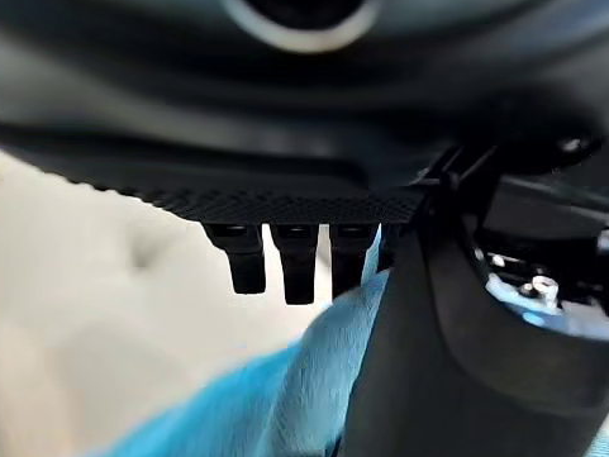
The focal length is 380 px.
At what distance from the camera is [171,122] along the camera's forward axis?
57 millimetres

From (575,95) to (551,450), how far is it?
5.3 cm

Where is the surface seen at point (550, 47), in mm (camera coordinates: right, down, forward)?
(29, -21, 44)

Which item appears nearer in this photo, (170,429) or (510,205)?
(510,205)

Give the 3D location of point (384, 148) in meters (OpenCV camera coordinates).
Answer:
(0.012, -0.012, 0.058)

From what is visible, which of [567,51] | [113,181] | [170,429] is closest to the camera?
[567,51]

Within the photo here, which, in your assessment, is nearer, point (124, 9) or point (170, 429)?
point (124, 9)

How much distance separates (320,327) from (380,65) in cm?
8.4

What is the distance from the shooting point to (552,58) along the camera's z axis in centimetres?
4.5

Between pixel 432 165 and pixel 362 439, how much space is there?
55 millimetres

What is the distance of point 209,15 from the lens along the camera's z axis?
0.046 metres

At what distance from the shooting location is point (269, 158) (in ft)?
0.201

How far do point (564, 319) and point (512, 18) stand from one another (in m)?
0.038

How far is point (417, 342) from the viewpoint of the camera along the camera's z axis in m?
0.060

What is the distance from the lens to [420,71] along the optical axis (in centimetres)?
4.8

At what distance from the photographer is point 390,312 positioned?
0.221 feet

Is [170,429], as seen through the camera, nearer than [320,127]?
No

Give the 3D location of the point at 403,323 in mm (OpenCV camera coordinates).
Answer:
(17, 16, 63)

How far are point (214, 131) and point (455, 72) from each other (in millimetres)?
33

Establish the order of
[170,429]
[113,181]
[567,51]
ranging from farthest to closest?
1. [170,429]
2. [113,181]
3. [567,51]

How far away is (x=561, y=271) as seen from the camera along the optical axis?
59mm

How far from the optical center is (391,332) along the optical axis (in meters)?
0.066

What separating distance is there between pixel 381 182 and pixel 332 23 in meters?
0.027
